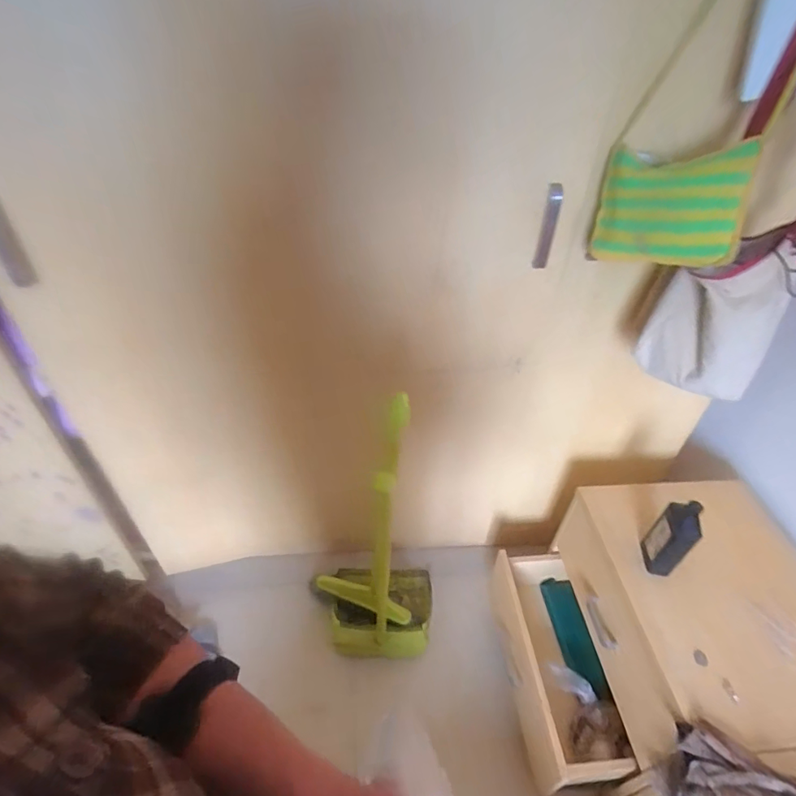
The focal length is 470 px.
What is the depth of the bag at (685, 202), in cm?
67.8
